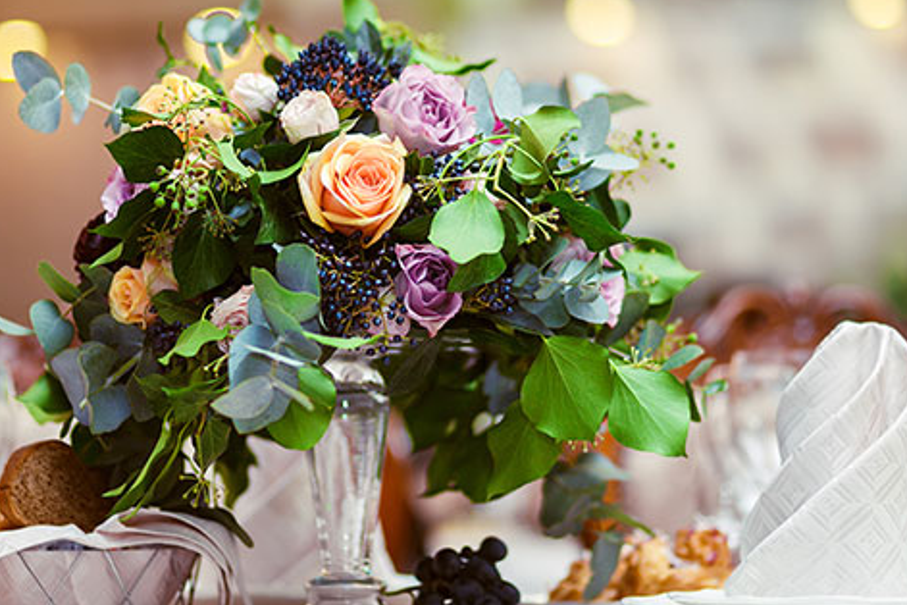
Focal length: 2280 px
Input: Give the depth of the flower bouquet at pixel (355, 266) relative to the camera. Measure in feet. Reply in plain English.
Output: Approximately 4.7 feet.
Input: Tell me how far into the scene point (185, 409) sits, measured from the camera. Measure in feet. Reply in plain English.
Output: The camera is 4.6 feet from point (185, 409).
Input: Estimate the distance from the camera to the wicker basket at pixel (79, 600). Measure in feet. Reply in plain English.
Output: The camera is 4.7 feet from the wicker basket at pixel (79, 600).
Input: Next, the distance between the wicker basket at pixel (79, 600) and the flower bouquet at pixel (355, 266). Measure in feet. Reply in plain English.
Output: About 0.9 feet apart.
Input: How far away does the glass vase at pixel (347, 540) sit from the point where this was shot, in feet? Reply in plain English.
Output: Somewhere near 4.9 feet.
